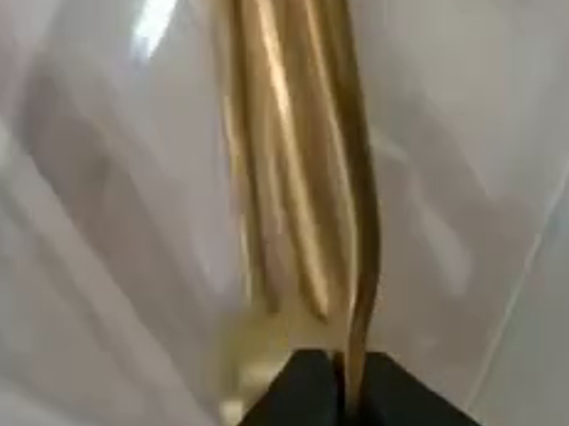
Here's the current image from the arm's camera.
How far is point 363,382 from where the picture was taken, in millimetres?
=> around 93 millimetres
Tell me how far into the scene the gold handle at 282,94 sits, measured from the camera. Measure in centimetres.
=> around 15.3 centimetres
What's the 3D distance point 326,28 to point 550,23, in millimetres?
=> around 55 millimetres
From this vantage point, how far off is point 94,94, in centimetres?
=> around 18.3 centimetres
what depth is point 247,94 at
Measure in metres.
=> around 0.156 metres
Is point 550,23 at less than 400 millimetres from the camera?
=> yep
